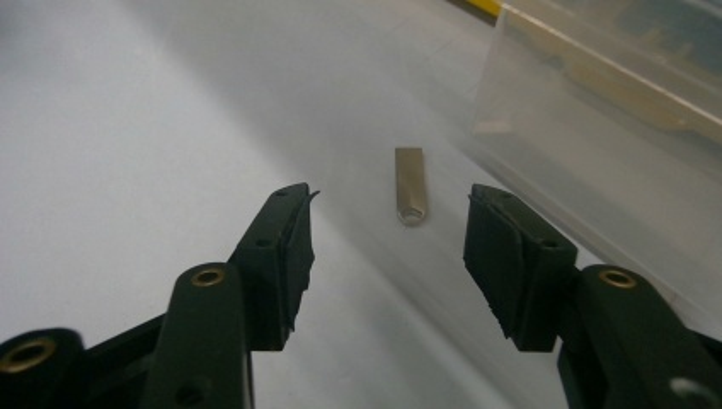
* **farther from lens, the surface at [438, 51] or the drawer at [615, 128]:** surface at [438, 51]
